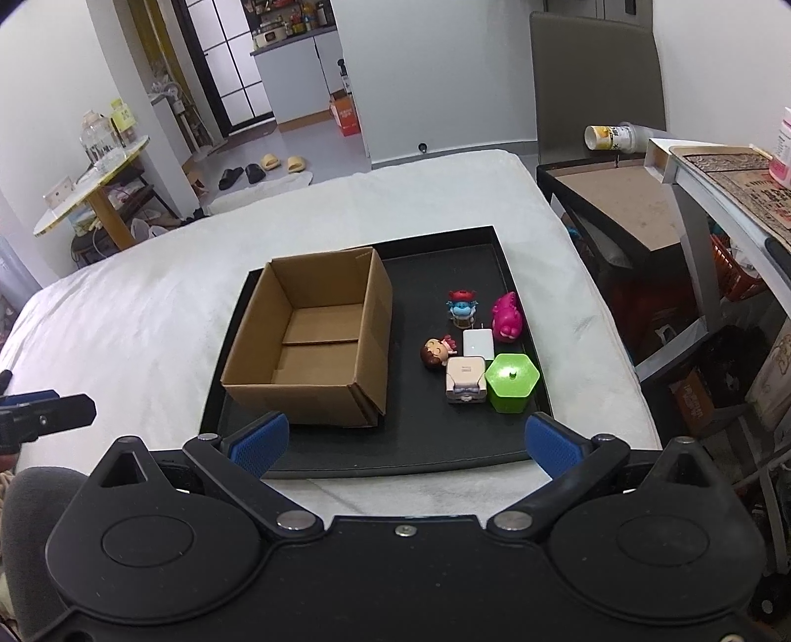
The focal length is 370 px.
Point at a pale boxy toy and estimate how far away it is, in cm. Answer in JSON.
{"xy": [465, 381], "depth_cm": 37.0}
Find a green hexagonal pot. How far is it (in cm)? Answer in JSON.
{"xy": [512, 381], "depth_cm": 35.5}
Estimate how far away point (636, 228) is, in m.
0.545
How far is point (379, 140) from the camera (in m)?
1.601
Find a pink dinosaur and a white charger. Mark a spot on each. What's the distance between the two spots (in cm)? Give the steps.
Pink dinosaur: pixel (507, 316), depth ≈ 41.7 cm
White charger: pixel (478, 343), depth ≈ 42.2 cm
Gap across the image ≈ 4.6 cm
Depth gap = 42.2 - 41.7 = 0.5 cm
Straight-line distance = sqrt(gap across the image^2 + depth gap^2) = sqrt(4.6^2 + 0.5^2) = 4.6 cm
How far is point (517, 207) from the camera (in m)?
0.603
